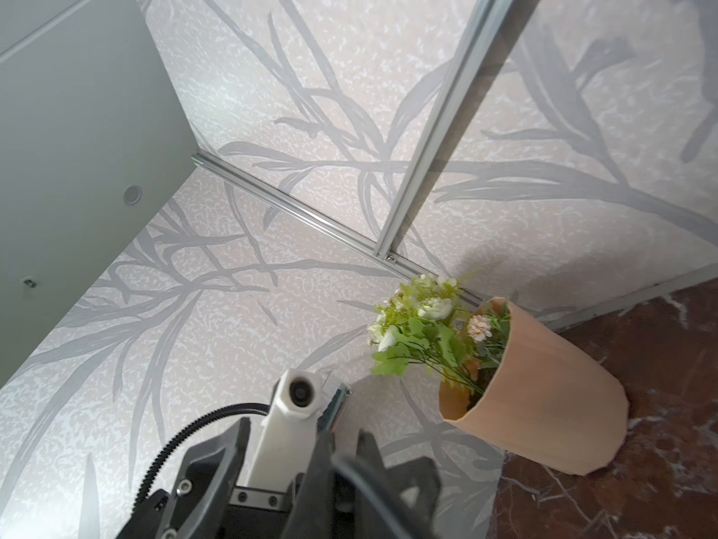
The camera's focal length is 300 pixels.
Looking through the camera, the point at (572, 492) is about 43.2 cm away.
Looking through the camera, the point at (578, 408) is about 39.4 cm away.
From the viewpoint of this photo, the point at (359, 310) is 73.3 cm away.
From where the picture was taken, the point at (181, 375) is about 61.6 cm away.
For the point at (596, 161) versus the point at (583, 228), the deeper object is the point at (583, 228).
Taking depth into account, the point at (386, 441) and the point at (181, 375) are 45.1 cm apart.
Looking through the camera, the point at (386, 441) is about 63.7 cm away.
